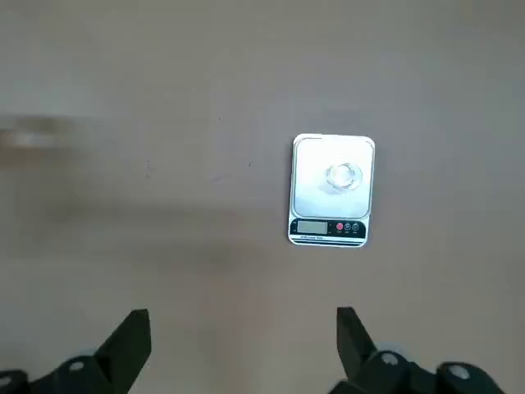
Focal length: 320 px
The horizontal offset in the image from the tool tip to the scale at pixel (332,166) is 5.1in right.
The vertical component of the scale's offset from the gripper axis, in the wrist image, is 2.5in up.
Depth-wise, along the approach, the scale lies in front of the fingers by 16.5in.
